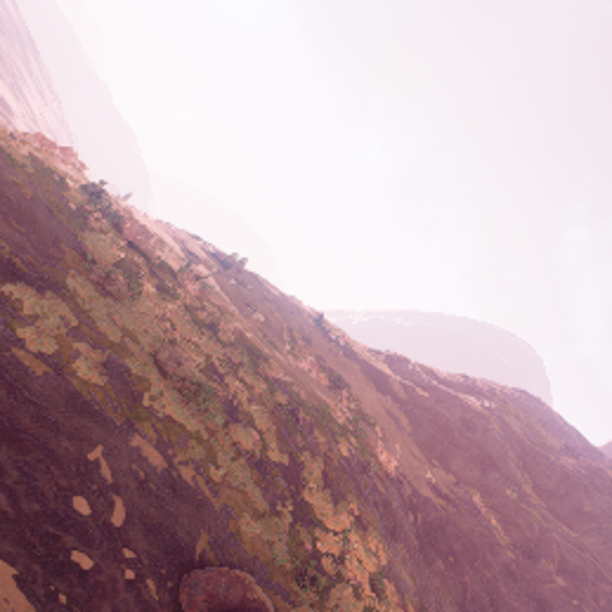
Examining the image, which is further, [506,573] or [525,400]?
[525,400]

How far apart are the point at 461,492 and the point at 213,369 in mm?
17967

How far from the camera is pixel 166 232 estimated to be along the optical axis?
31.8 metres

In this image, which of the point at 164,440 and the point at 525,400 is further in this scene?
the point at 525,400

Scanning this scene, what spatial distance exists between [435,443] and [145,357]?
2274cm

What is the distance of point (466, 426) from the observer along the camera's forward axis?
140 feet

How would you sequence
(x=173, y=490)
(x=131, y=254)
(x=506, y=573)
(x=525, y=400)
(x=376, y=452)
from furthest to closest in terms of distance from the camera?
(x=525, y=400) > (x=506, y=573) > (x=376, y=452) > (x=131, y=254) > (x=173, y=490)

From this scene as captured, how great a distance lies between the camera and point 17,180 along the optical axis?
72.7 ft

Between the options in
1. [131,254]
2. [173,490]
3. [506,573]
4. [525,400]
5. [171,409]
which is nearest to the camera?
[173,490]

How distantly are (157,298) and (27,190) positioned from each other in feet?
13.8

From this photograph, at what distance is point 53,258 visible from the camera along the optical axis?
20.9 meters

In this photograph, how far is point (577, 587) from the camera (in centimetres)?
3588

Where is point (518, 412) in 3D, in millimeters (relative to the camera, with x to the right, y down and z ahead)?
(16226, 8128, 54974)

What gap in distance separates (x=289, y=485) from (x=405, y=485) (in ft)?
33.8

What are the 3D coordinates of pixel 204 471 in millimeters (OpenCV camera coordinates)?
(-2328, 4076, 18521)

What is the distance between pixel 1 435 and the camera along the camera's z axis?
14.9 meters

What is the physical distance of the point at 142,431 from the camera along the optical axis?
1773 centimetres

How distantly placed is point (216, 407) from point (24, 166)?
27.1ft

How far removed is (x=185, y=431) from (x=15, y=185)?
8035mm

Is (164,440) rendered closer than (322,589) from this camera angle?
Yes

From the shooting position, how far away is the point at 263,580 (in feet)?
58.2

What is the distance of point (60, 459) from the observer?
50.7 ft

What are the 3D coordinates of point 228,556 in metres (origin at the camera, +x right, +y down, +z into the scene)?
(-1.71, 5.80, 17.24)
